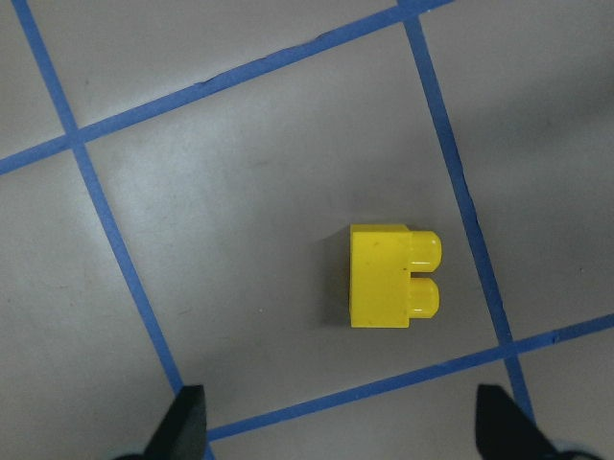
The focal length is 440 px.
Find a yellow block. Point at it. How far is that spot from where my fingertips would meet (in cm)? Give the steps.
Where the fingertips would meet: at (344, 391), depth ≈ 16.0 cm
Yellow block: at (387, 253), depth ≈ 27.6 cm
Ahead = object depth − fingertip depth = 27.6 − 16.0 = 11.6 cm
Right of the fingertips ≈ 3.6 cm
Down from the fingertips ≈ -4.4 cm
Total distance = √(ahead² + right² + down²) = √(11.6² + 3.6² + (-4.4)²) = 12.9 cm
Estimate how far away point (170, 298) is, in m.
0.32
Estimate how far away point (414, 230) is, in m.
0.30
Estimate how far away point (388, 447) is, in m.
0.34
